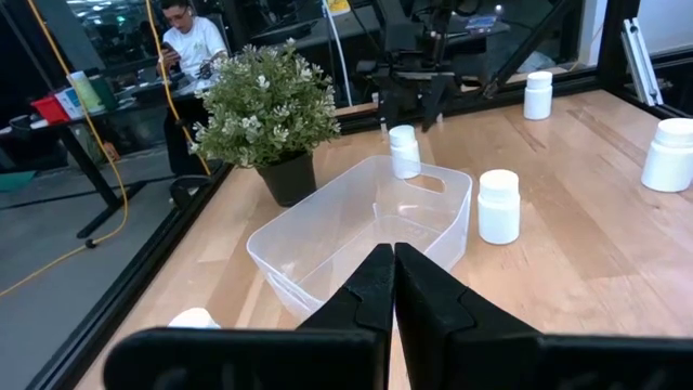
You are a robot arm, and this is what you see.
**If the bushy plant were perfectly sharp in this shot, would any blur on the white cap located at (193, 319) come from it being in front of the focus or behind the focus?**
In front of the focus

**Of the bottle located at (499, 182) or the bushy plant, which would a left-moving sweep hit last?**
The bushy plant

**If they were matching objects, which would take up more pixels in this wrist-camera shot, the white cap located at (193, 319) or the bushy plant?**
The white cap

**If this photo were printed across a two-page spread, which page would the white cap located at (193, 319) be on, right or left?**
Left

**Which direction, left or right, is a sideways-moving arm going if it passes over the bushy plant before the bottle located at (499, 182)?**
Right

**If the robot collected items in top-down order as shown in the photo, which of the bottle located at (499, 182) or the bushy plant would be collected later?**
The bottle

